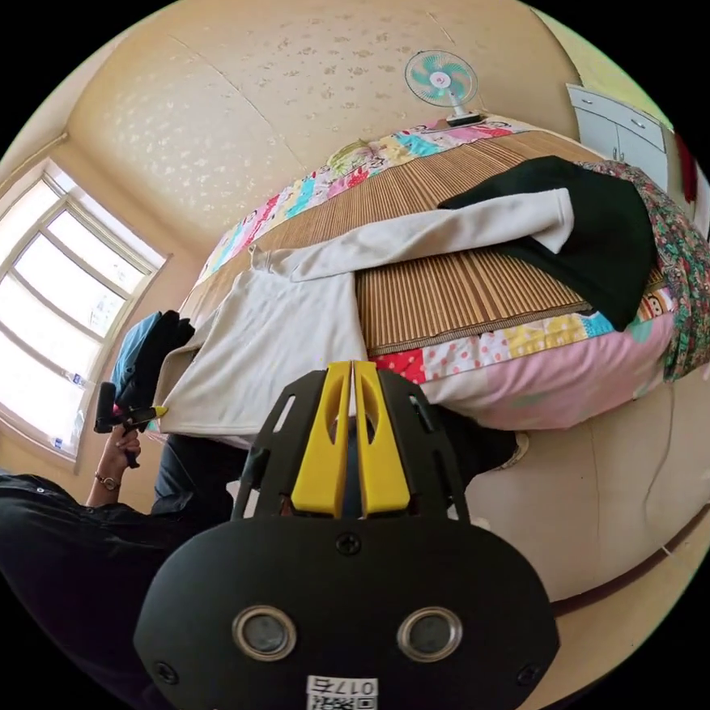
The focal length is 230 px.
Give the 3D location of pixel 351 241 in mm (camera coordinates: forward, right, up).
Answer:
(483, -6, 257)

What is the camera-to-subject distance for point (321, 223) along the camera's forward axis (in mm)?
735

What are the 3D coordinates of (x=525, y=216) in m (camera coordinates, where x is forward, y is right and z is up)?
(0.260, 0.265, 0.220)

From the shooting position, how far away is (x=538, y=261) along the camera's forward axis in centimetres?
26.5

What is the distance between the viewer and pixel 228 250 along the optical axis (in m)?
1.28

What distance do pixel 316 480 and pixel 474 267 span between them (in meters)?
0.40

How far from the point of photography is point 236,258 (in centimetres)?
104.3

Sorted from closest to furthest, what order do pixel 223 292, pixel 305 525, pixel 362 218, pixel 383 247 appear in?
1. pixel 305 525
2. pixel 383 247
3. pixel 362 218
4. pixel 223 292

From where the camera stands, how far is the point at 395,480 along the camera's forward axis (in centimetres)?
6.3

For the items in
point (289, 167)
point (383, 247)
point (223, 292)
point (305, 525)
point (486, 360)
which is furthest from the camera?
point (289, 167)

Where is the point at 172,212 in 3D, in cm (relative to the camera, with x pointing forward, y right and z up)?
(142.1, -162.6, 132.4)

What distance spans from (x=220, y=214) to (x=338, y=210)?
5.011 feet

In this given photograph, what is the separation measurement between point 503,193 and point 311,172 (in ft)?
5.07

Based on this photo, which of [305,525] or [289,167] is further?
[289,167]

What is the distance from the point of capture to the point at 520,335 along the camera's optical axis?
0.25 meters

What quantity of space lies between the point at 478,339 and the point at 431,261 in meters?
0.19

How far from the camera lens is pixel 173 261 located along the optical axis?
5.222 ft

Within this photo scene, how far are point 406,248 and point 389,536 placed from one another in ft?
1.41

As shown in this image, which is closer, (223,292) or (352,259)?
(352,259)

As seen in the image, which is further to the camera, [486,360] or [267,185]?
[267,185]

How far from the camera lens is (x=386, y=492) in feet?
0.20

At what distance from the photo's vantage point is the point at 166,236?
60.24 inches

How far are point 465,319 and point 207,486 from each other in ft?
2.43
